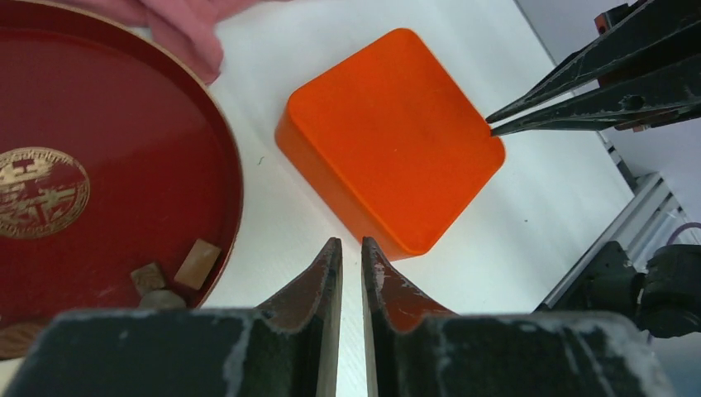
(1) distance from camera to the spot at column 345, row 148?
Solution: I'd estimate 0.313m.
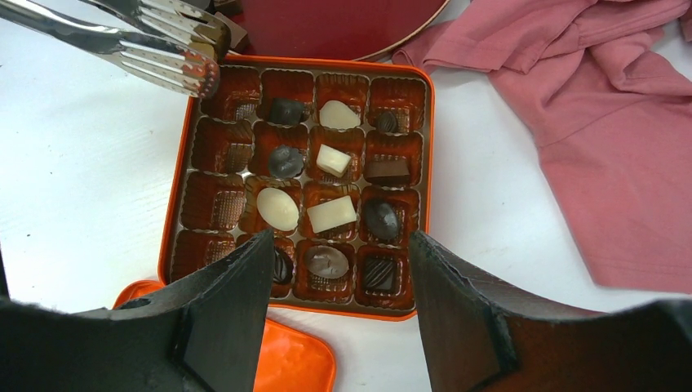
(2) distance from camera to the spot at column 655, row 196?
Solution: I'd estimate 0.294m.
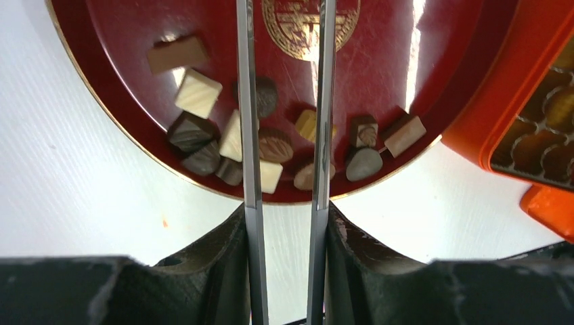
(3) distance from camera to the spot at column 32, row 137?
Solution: I'd estimate 0.204m.
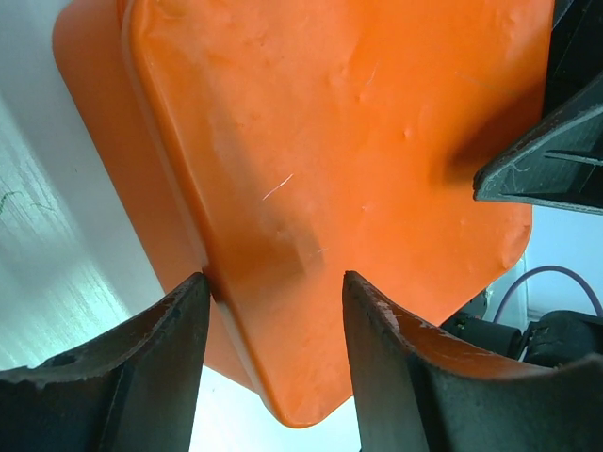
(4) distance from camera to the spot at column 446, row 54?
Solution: I'd estimate 0.168m.
